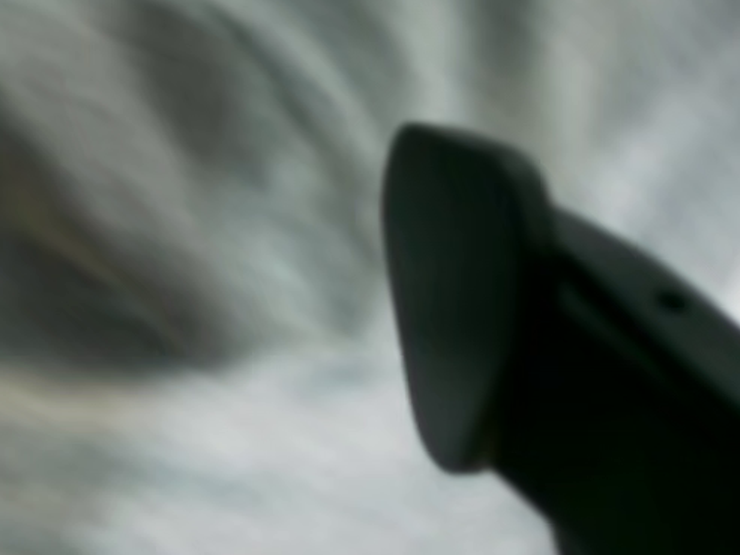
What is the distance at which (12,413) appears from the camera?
14.3 centimetres

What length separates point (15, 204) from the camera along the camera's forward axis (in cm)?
13.2

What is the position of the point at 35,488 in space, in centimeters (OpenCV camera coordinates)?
(-6.2, 4.0, 14.6)

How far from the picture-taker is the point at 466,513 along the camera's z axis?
6.87 inches

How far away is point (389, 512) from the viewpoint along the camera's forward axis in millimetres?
169

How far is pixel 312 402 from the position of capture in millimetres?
160

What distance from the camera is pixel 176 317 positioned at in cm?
14.7

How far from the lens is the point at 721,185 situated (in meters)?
0.184

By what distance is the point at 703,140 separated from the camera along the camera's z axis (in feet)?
0.588

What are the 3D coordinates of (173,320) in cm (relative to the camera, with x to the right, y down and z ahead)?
(-3.6, 0.8, 14.7)

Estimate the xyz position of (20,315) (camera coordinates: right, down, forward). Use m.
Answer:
(-0.062, 0.007, 0.139)

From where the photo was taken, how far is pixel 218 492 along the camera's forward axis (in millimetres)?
157
